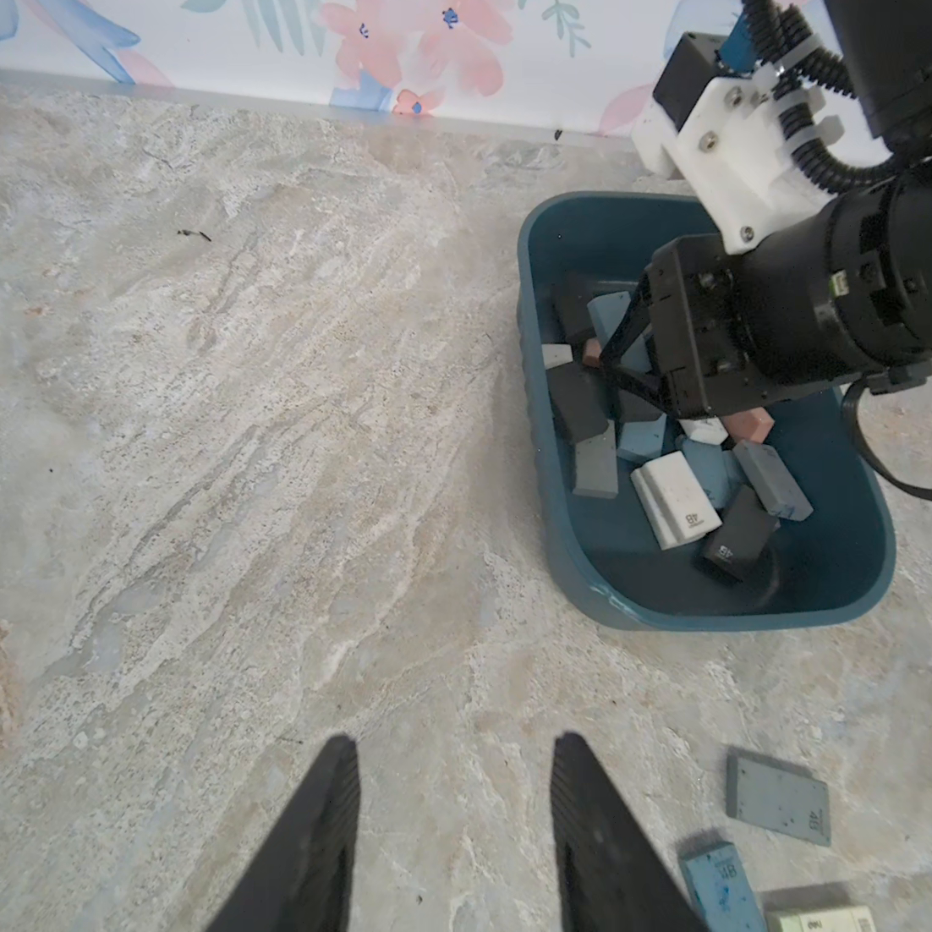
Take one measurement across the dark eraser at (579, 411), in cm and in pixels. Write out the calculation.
Actual size ≈ 4.5 cm
Opposite edges: (559, 366), (591, 438)
Size in pixels = sqrt((591 - 559)^2 + (438 - 366)^2) = 79 px
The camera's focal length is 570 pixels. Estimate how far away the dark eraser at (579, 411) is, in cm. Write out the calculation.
Distance from the camera = focal length * actual size / size in pixels = 570 * 4.5 / 79 = 32.5 cm
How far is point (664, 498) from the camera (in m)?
0.310
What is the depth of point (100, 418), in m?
0.319
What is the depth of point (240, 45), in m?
0.448
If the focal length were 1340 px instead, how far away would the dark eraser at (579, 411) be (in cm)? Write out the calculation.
Distance from the camera = focal length * actual size / size in pixels = 1340 * 4.5 / 79 = 76.3 cm
